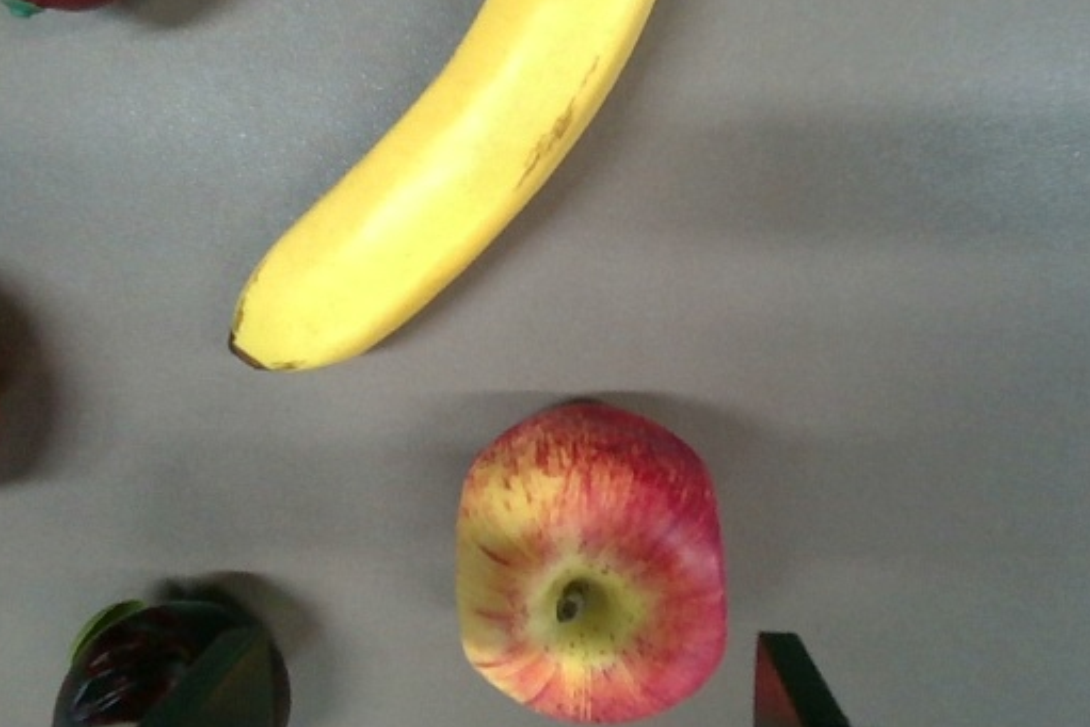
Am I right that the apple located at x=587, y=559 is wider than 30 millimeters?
Yep.
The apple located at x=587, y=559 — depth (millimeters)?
179 millimeters.
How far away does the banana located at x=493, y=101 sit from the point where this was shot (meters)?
0.180 meters.
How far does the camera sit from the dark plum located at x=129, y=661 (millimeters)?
218 millimeters.
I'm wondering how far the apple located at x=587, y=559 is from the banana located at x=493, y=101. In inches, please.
4.0 inches.
